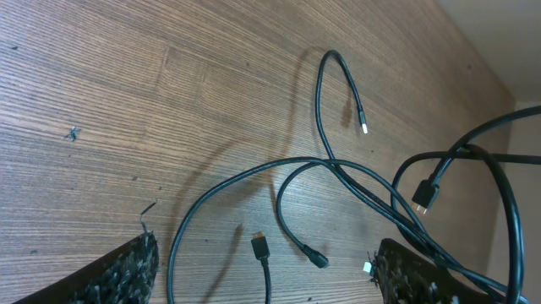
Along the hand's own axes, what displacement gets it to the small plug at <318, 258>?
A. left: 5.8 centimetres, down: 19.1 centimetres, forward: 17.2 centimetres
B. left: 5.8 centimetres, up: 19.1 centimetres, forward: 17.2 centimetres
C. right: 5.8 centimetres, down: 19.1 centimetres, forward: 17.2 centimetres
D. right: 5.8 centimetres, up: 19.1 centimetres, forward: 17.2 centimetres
C
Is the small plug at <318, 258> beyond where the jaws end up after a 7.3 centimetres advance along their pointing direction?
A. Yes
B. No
A
